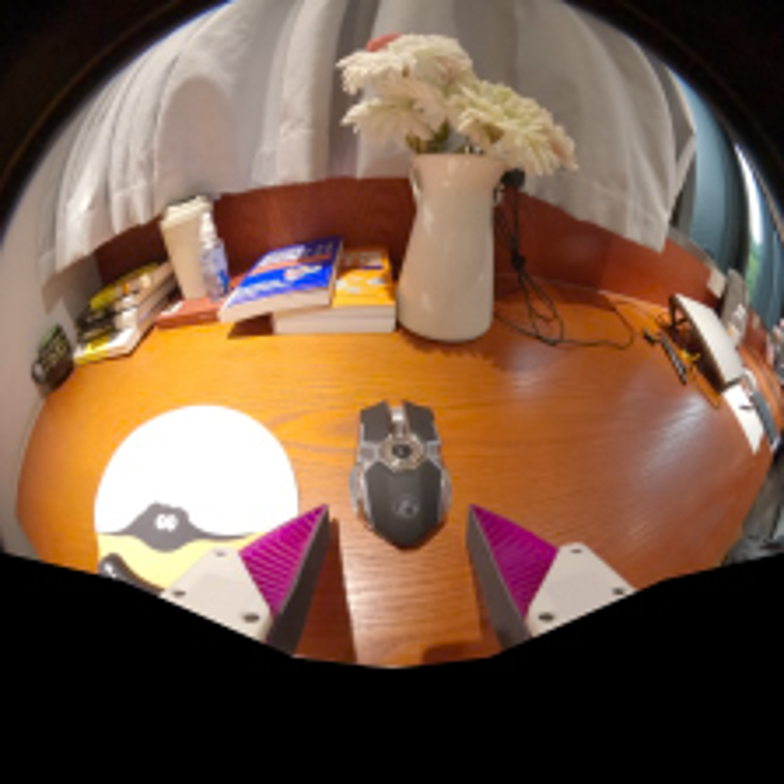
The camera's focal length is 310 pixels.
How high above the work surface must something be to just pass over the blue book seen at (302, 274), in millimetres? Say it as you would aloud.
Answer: Sixty-four millimetres.
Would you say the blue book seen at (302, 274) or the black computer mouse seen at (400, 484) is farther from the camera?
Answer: The blue book.
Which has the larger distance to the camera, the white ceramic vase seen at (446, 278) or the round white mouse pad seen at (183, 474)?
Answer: The white ceramic vase.
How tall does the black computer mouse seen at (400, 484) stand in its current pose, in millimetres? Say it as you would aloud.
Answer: Thirty-eight millimetres.
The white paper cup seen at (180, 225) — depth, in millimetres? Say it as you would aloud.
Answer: Three hundred six millimetres.
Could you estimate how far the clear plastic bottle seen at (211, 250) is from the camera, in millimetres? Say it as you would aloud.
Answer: Three hundred thirty-seven millimetres.
